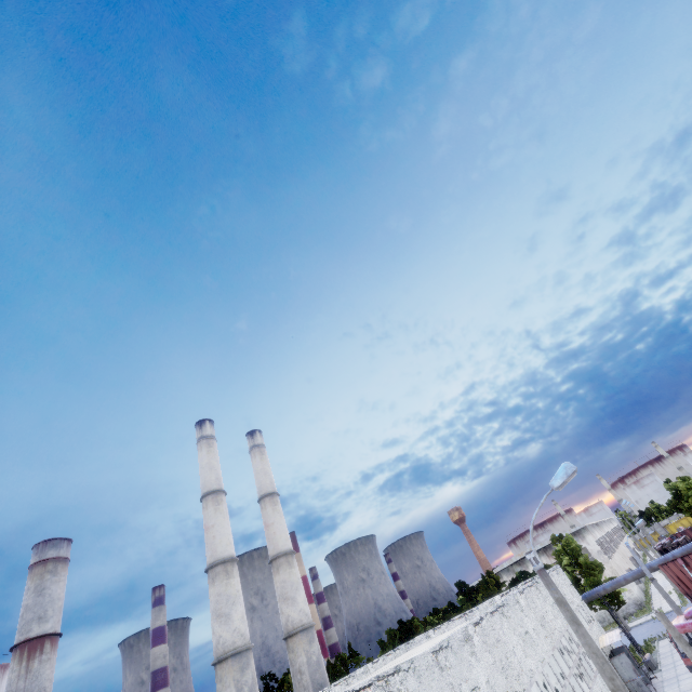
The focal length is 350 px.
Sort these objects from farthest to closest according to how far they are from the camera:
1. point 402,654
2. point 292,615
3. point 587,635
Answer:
point 402,654 > point 292,615 > point 587,635

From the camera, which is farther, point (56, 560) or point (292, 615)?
point (56, 560)

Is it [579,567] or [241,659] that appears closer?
[241,659]

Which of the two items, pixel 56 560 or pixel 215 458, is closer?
pixel 215 458

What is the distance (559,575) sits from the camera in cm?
2897

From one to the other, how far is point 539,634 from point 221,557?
2360 cm

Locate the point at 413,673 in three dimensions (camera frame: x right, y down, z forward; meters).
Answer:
(2.38, 11.52, 12.19)

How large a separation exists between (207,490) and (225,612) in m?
10.2

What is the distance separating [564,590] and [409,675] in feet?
74.4

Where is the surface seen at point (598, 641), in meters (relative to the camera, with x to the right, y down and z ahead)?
(18.38, 21.53, 25.19)

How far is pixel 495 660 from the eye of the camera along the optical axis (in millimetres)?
14539

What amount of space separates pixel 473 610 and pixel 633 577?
14.0m

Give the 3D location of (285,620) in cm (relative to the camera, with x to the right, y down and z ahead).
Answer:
(-532, 2430, 3067)

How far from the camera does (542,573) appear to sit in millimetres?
9094

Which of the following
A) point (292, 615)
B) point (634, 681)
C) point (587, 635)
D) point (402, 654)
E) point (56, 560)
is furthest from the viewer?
point (56, 560)

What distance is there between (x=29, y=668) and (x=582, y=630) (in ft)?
247

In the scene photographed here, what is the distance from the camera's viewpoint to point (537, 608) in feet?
69.8

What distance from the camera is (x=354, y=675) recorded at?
97.7 ft

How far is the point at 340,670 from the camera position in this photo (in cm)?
3612

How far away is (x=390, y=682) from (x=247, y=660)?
1874cm

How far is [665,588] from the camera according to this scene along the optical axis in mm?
47406

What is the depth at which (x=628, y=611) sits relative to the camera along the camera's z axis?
42719 mm

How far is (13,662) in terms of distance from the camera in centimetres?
4931
